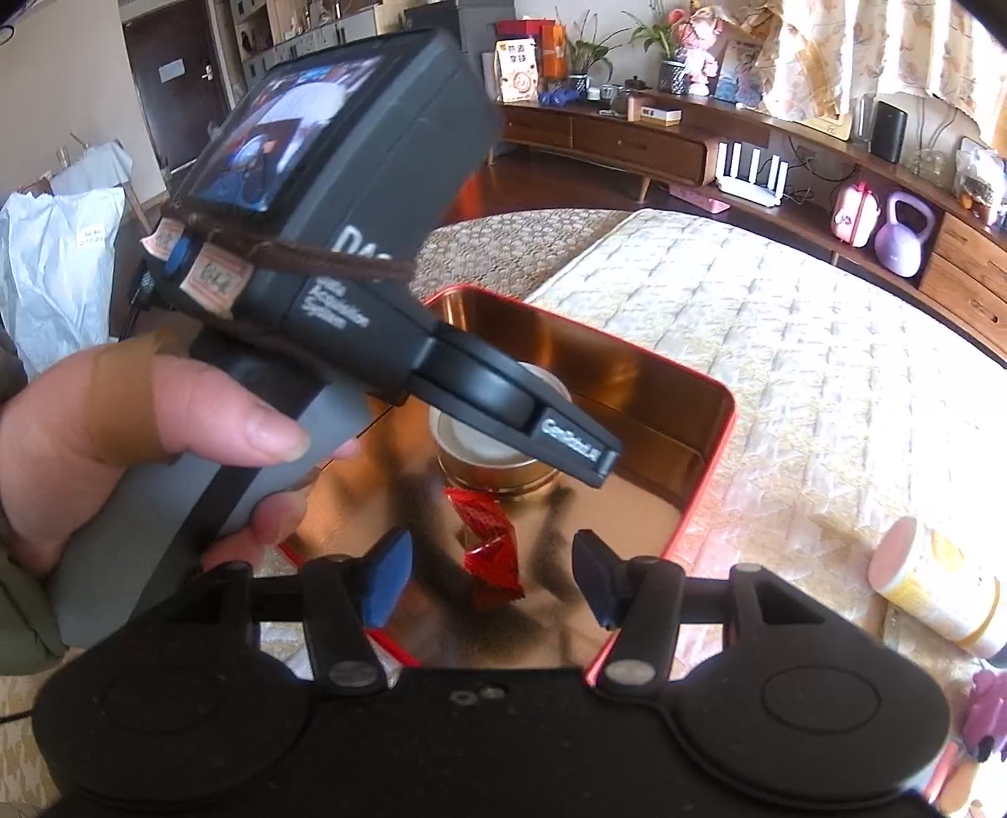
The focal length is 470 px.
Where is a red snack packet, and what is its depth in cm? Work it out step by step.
Location: (491, 560)
Edge pixels: (473, 491), (499, 587)
Apparent size = √((499 − 473)² + (587 − 491)²) = 99 px
Physical size ≈ 4.7 cm
Distance from the camera = focal length × physical size / apparent size = 470 × 4.7 / 99 = 22.3 cm
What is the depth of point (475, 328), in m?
0.29
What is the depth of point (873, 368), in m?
0.29
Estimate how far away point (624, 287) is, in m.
0.38
